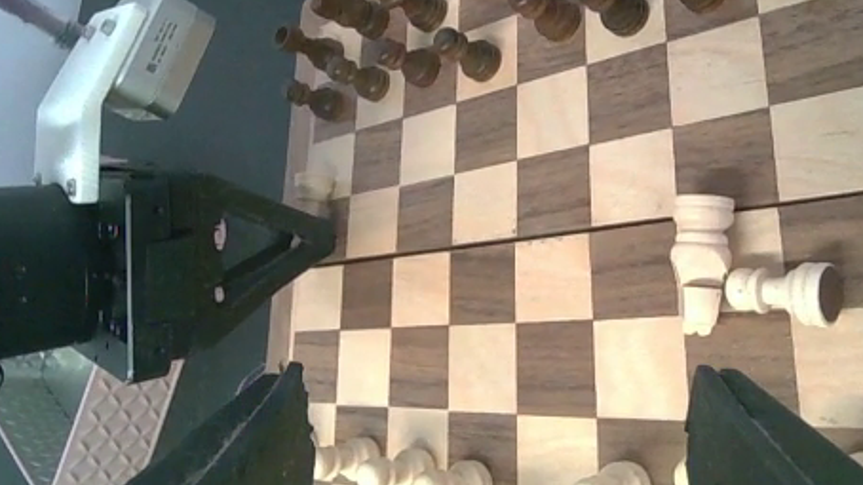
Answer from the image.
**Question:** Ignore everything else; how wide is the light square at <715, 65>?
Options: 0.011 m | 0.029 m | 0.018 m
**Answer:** 0.029 m

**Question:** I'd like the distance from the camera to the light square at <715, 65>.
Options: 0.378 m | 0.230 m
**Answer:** 0.230 m

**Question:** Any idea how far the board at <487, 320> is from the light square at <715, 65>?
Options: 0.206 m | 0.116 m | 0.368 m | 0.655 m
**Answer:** 0.116 m

